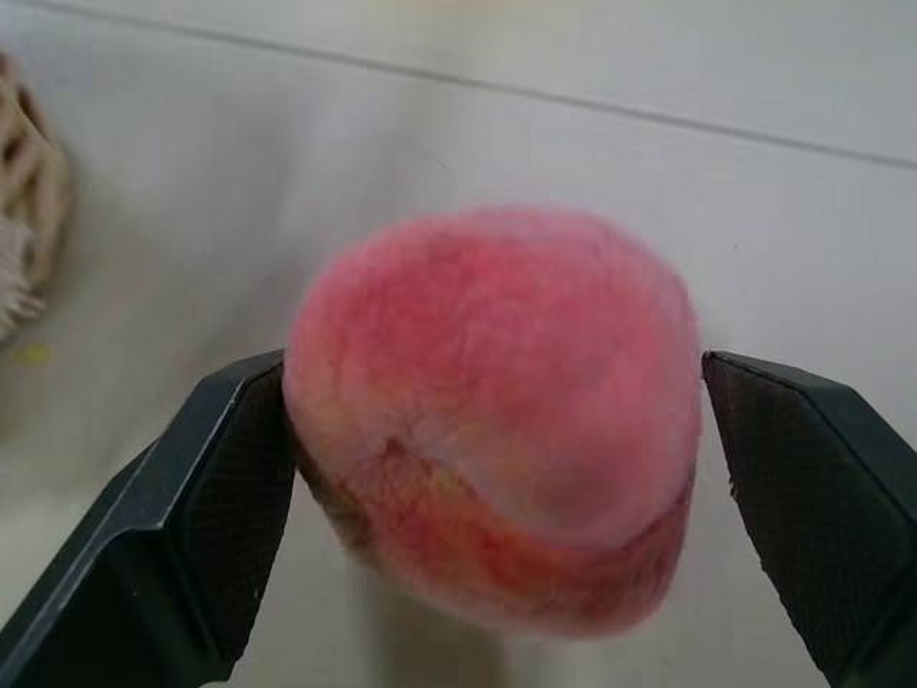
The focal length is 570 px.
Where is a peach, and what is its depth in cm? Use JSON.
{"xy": [493, 432], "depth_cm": 6.4}
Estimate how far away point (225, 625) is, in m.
0.066
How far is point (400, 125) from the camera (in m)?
0.187
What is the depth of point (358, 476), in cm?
7.1
